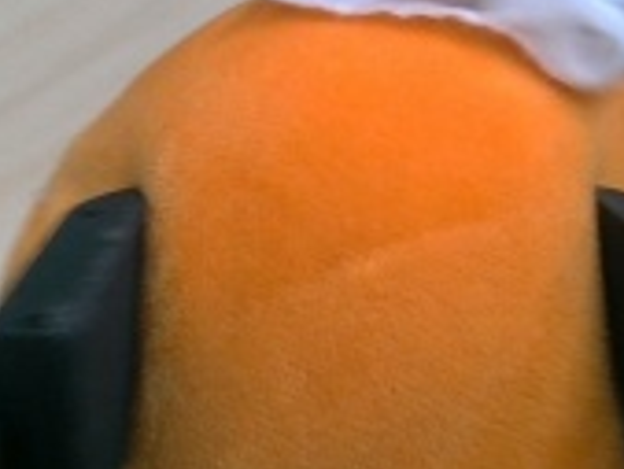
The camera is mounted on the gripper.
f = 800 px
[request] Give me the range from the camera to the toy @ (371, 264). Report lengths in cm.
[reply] Looks like 8.3 cm.
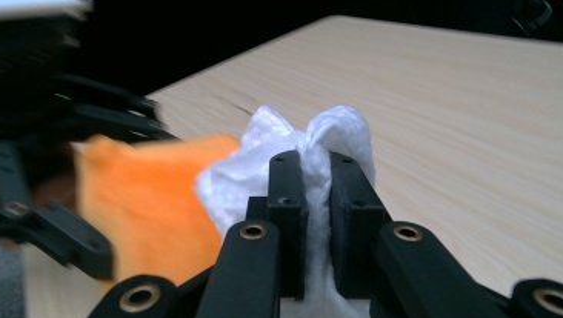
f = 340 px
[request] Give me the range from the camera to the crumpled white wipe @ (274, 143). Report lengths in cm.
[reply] Looks like 11.3 cm.
